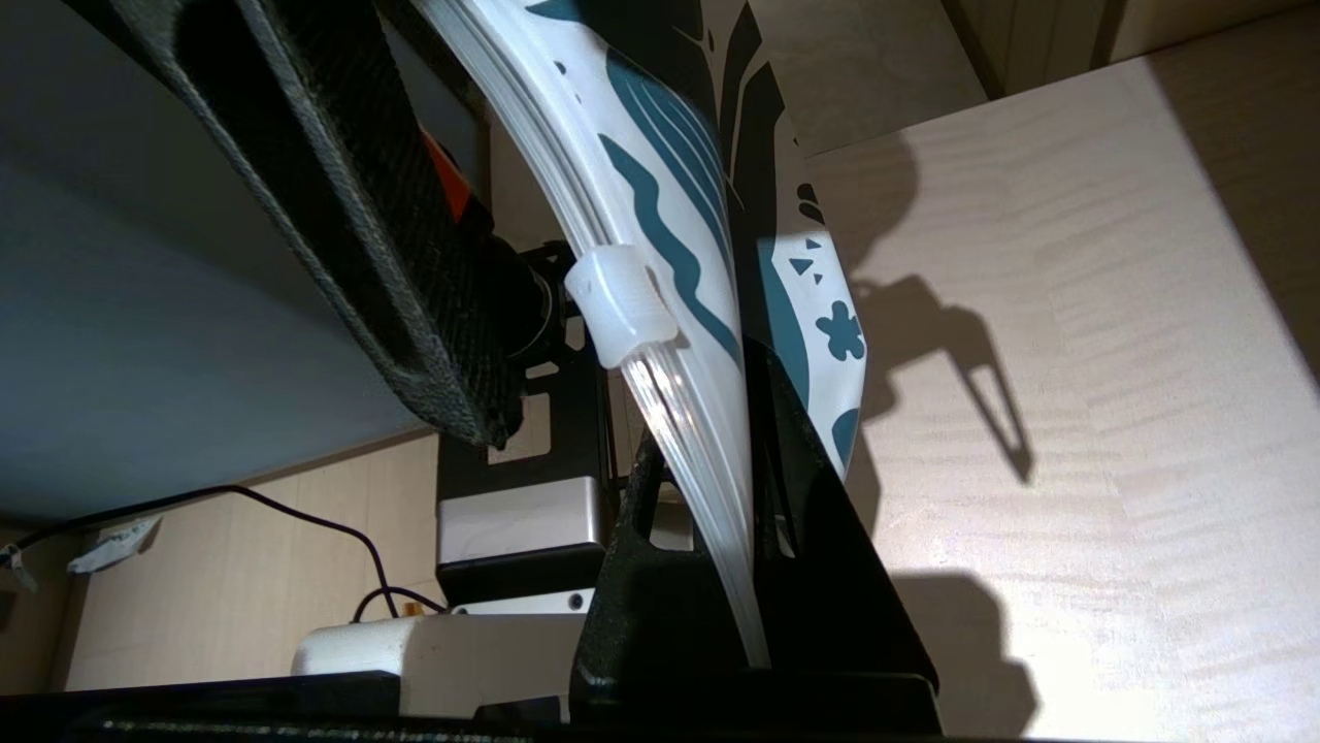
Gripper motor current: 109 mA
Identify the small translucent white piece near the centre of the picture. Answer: It is the plastic slider on a zip closure.
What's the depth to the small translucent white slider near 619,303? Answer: 6.6 centimeters
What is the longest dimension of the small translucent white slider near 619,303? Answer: 1.2 centimeters
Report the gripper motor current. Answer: The gripper motor current is 109 mA.
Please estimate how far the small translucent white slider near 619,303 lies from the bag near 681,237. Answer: 1.6 centimeters
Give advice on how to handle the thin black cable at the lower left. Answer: avoid snagging or pulling it
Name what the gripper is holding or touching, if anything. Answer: a white and teal patterned zip bag
